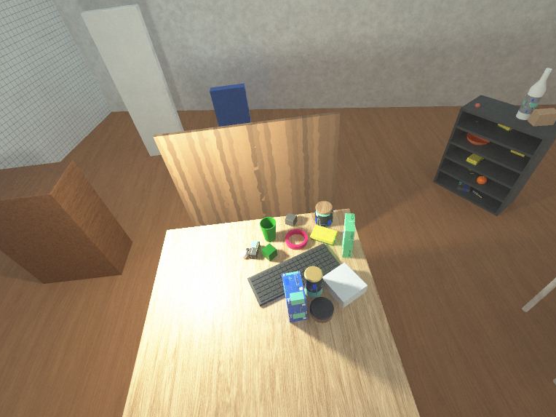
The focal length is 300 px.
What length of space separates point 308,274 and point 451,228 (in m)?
1.644

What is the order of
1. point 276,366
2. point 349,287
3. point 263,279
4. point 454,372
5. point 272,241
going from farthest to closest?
point 454,372, point 272,241, point 263,279, point 349,287, point 276,366

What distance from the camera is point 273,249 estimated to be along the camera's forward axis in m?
1.244

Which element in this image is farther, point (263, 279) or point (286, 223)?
point (286, 223)

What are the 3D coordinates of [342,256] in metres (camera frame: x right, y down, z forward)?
(0.266, 0.199, 1.235)

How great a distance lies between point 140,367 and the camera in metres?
1.015

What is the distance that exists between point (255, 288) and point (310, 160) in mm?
768

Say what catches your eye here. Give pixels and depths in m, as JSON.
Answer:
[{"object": "box", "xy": [295, 296], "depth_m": 0.969}, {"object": "can", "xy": [322, 309], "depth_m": 1.061}]

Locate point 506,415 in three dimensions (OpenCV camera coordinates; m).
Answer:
(1.088, 0.987, 1.446)

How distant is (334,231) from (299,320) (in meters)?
0.417

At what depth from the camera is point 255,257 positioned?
4.137ft

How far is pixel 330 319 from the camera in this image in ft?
3.479

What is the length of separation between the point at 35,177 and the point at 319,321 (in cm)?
178.6

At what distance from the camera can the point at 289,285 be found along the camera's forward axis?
998mm

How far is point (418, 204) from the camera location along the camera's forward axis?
2409 mm

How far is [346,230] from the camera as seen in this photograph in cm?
111.6

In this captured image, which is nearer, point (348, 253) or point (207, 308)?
point (207, 308)

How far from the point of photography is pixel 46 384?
172.0cm
